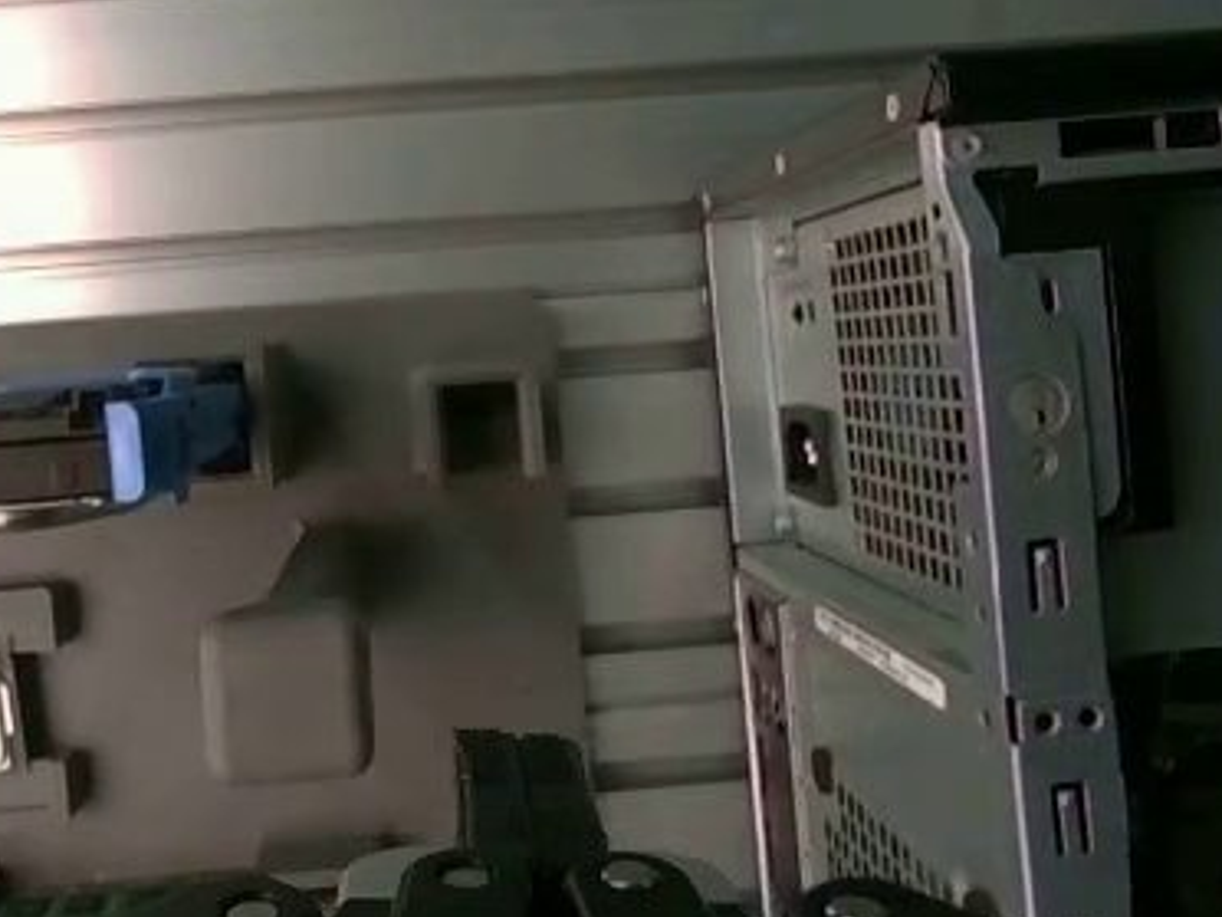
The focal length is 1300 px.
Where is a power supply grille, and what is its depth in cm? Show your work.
Pixel: (891, 290)
Opposite edges: (886, 225), (920, 578)
Span in the image = sqrt((920 - 886)^2 + (578 - 225)^2) = 355 px
Physical span: about 7.4 cm
Depth = focal length * physical span / span in the image = 1300 * 7.4 / 355 = 27.1 cm
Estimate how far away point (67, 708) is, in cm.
36.4
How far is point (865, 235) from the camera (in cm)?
28.5
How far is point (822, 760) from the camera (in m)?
0.299
